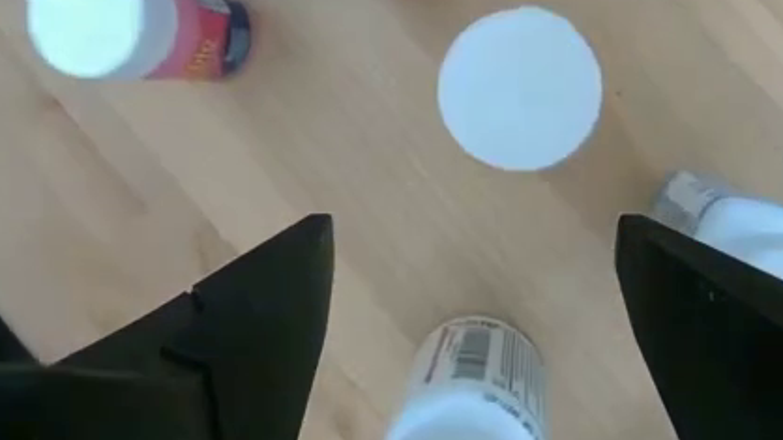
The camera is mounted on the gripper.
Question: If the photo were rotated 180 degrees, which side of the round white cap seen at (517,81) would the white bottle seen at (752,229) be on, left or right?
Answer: Left.

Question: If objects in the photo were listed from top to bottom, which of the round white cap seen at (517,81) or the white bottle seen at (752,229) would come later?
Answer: The white bottle.

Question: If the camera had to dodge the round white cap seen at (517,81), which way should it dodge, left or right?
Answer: Left.

